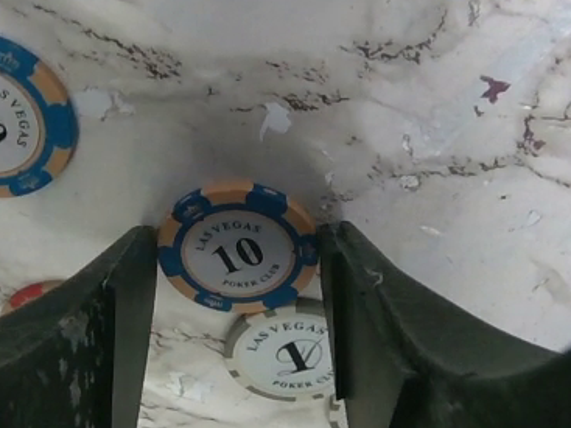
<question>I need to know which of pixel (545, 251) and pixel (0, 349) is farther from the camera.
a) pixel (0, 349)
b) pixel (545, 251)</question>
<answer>b</answer>
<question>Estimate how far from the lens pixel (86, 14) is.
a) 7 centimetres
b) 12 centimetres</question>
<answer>b</answer>
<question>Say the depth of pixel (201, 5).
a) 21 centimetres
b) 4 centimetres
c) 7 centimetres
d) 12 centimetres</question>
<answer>d</answer>
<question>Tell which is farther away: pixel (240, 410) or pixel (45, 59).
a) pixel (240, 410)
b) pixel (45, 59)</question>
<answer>a</answer>
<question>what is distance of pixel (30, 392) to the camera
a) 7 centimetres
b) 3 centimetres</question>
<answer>a</answer>
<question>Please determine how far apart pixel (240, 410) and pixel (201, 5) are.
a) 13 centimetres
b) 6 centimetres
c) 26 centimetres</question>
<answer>a</answer>
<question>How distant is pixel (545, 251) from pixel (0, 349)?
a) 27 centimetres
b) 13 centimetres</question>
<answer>b</answer>
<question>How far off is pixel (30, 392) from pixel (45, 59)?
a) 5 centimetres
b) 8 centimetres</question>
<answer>b</answer>
